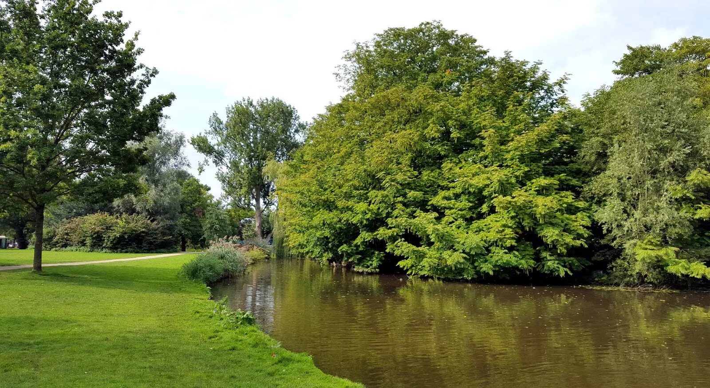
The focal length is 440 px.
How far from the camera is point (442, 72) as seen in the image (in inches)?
1144

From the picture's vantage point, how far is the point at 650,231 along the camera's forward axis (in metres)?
19.1

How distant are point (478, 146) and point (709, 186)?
1035 cm

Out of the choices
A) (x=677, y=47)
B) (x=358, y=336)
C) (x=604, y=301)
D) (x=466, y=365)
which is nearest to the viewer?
(x=466, y=365)

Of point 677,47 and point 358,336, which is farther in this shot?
point 677,47

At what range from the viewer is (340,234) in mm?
30000

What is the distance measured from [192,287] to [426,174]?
46.2 feet

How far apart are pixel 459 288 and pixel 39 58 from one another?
791 inches

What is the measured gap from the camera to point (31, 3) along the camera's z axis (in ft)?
56.1

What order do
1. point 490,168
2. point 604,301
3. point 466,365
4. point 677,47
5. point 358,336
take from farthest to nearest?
point 677,47 > point 490,168 > point 604,301 > point 358,336 > point 466,365

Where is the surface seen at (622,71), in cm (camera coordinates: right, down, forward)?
(1833, -843, 3000)

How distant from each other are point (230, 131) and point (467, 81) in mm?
35431

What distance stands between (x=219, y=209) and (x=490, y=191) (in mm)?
35210

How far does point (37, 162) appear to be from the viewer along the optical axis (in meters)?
15.8

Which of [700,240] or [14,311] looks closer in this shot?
[14,311]

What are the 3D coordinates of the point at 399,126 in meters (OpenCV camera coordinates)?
(2.77, -4.22, 27.19)

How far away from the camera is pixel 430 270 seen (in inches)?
904

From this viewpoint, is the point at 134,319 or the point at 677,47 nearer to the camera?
the point at 134,319

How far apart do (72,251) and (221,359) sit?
33.6 m

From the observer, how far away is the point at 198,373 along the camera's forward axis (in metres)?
6.46

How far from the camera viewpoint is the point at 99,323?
9.23 metres

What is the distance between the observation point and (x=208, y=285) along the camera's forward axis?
65.4 feet

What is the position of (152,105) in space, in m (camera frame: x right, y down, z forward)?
(-8.85, -3.86, 19.11)
